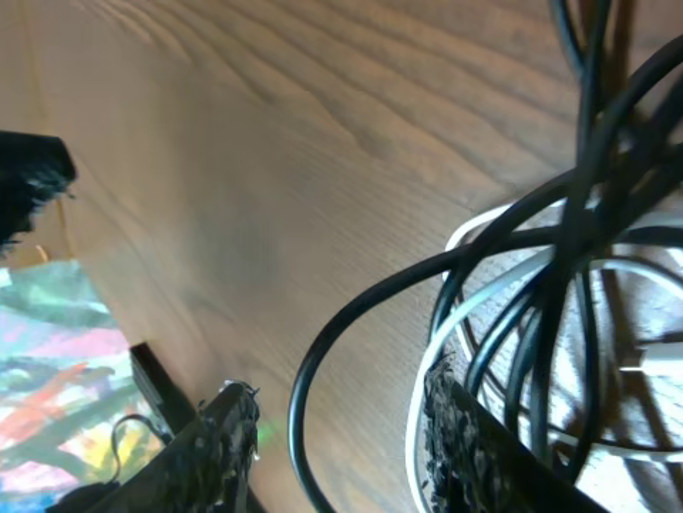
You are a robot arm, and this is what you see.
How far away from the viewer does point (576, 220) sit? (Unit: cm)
It's about 12.3 centimeters away.

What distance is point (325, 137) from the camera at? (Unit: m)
Its depth is about 0.225 meters.

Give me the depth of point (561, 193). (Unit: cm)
The depth is 13.7 centimeters.

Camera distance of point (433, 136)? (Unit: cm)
Maybe 17.8 centimeters.

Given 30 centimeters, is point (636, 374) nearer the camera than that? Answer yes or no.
Yes.

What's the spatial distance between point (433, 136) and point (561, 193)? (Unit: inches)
My estimate is 2.3 inches.

